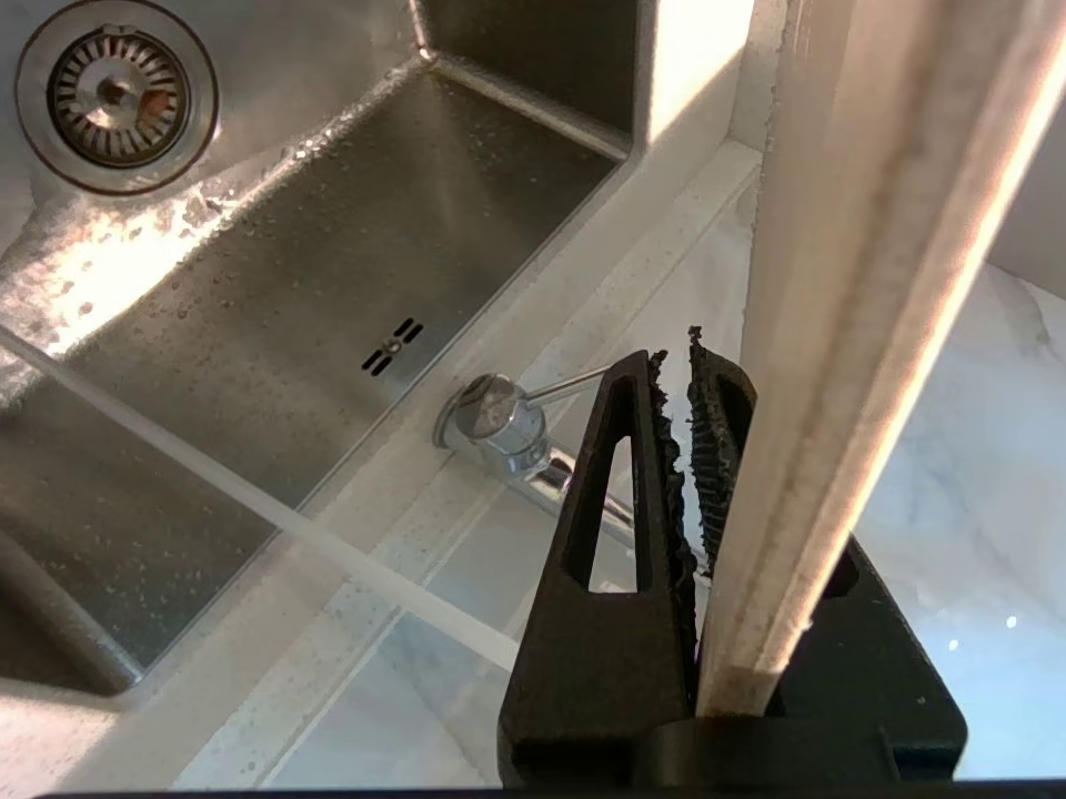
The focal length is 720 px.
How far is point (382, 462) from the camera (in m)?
0.47
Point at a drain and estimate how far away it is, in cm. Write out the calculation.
Pixel: (117, 92)
Edge pixels: (16, 97), (217, 97)
Span in the image = 217 - 16 = 201 px
Physical span ≈ 11.3 cm
Distance = focal length × physical span / span in the image = 720 × 11.3 / 201 = 40.5 cm
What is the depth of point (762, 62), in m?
0.65
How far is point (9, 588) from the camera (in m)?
0.40
